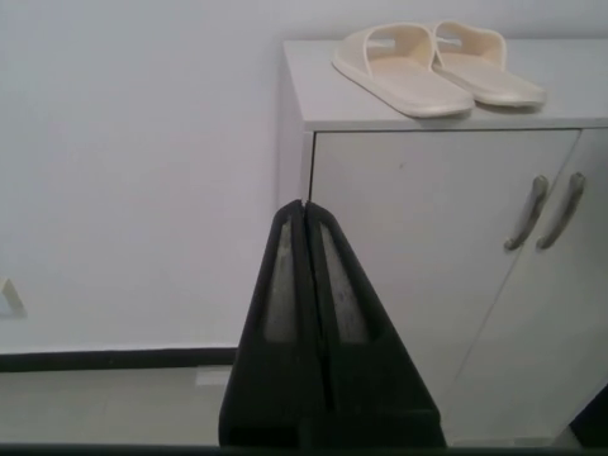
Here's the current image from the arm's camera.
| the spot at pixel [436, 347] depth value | 52 centimeters |
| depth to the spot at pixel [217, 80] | 53 centimeters |
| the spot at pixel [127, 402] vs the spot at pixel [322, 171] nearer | The spot at pixel [322, 171] |
